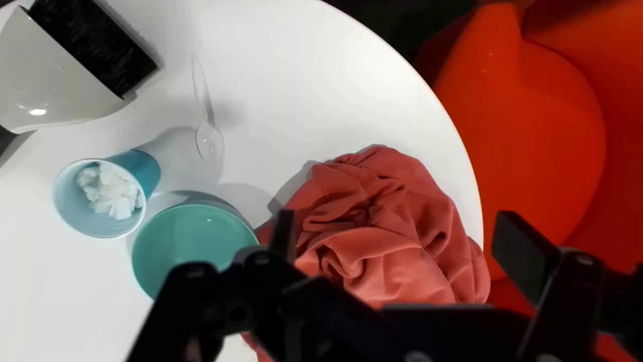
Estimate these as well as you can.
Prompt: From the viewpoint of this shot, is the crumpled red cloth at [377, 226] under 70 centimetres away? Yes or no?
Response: Yes

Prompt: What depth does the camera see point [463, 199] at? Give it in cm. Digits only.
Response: 59.7

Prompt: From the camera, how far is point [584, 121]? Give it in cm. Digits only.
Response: 80.3

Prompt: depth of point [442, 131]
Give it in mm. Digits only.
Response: 555

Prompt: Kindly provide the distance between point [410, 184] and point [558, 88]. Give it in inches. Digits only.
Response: 19.1

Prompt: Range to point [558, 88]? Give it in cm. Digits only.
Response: 77.8

